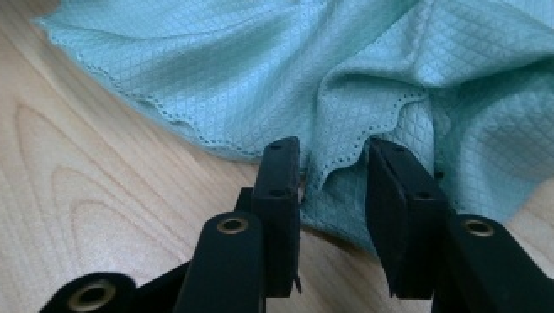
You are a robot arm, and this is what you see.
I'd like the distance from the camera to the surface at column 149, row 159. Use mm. approx. 123 mm
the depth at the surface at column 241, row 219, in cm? approx. 7.0 cm
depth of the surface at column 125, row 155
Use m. approx. 0.124 m
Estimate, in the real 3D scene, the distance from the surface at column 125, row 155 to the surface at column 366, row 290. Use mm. approx. 87 mm
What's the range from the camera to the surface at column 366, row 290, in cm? approx. 10.0 cm
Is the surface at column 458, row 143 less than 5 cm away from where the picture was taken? no
